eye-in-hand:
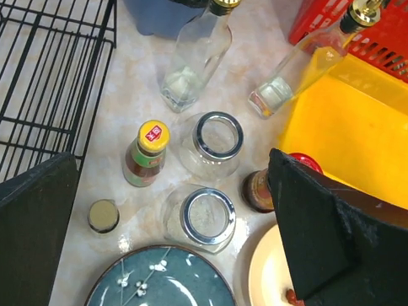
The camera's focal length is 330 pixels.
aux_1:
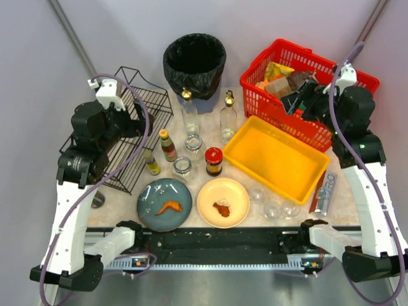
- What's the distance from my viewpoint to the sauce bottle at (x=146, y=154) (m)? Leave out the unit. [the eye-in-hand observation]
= 0.362
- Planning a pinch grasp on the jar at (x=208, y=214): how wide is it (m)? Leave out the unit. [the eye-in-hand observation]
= 0.095
